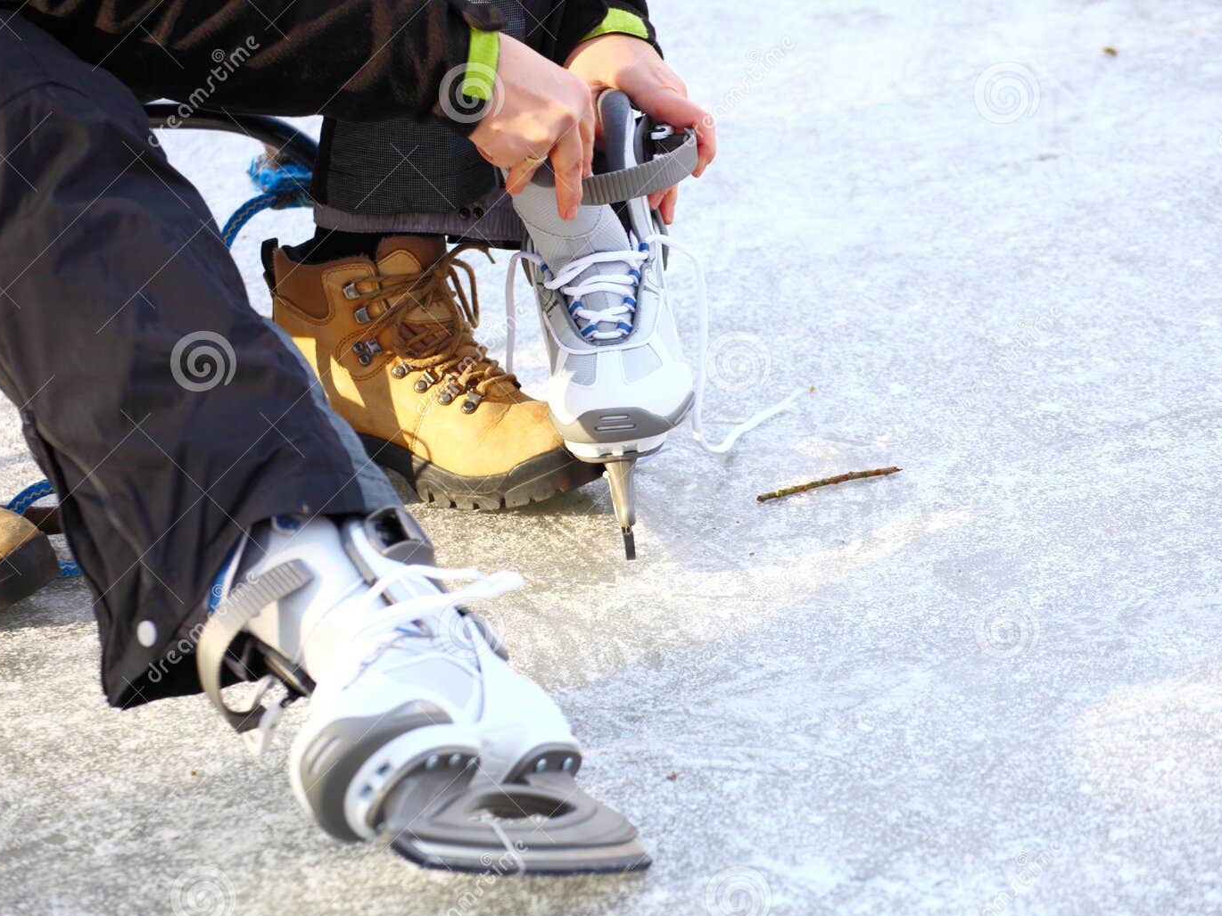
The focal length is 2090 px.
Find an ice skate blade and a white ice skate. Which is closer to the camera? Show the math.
Ice skate blade: pixel (512, 827), depth ~ 107.3 cm
White ice skate: pixel (617, 304), depth ~ 136.6 cm
Compare the depths: 107.3 < 136.6
Closer to the camera: ice skate blade
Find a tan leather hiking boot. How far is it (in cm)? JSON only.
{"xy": [422, 375], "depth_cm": 145.0}
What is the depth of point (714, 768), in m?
1.166
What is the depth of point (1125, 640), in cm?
124.8
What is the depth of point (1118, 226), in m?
1.864
